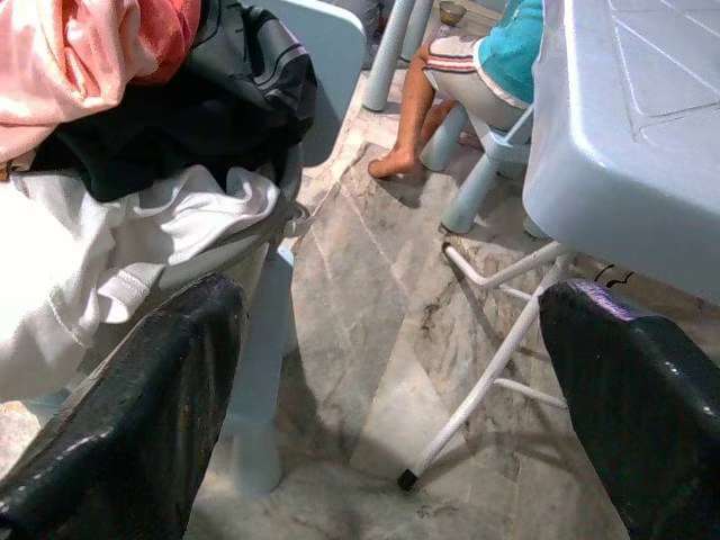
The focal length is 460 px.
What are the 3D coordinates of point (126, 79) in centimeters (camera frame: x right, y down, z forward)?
(-10.7, -8.6, 20.5)

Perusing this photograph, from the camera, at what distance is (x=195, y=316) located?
75 millimetres

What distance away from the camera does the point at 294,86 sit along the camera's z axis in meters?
0.30

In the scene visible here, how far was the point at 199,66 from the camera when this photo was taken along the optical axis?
248 millimetres

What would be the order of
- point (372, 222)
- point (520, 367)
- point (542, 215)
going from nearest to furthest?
point (542, 215) → point (520, 367) → point (372, 222)

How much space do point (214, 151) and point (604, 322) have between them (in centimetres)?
25.4

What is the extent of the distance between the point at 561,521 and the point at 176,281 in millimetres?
839

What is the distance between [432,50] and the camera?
3.224 ft

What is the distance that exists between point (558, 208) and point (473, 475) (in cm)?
74.7

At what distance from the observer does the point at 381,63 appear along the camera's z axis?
48.67 inches

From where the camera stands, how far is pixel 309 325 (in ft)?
2.93

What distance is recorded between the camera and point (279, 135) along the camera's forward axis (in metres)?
0.32

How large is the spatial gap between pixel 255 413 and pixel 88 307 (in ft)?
1.07

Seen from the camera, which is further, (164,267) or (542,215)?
(164,267)

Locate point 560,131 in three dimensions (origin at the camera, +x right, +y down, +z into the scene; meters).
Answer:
(0.089, -0.060, 0.200)

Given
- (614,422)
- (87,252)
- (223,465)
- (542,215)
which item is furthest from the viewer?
(223,465)

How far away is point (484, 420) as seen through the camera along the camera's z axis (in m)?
0.87

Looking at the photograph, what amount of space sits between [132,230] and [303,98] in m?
0.14

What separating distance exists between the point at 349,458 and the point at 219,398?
0.77 m

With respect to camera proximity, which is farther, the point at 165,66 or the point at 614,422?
the point at 165,66

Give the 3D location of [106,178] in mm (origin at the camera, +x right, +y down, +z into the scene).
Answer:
(-144, -50, 253)

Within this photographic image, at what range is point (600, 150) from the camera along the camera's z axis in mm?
179

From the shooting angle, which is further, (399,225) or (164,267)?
(399,225)
